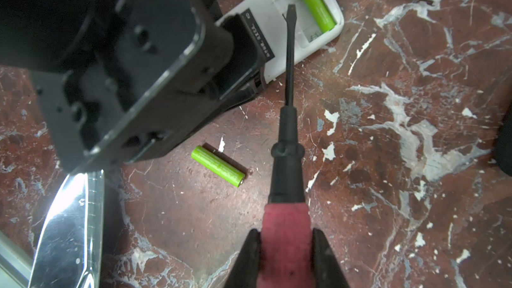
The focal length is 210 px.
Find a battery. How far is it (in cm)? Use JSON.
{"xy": [203, 156], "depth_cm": 16.0}
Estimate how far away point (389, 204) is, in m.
0.150
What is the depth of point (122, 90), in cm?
6.0
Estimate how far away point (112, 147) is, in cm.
6.5
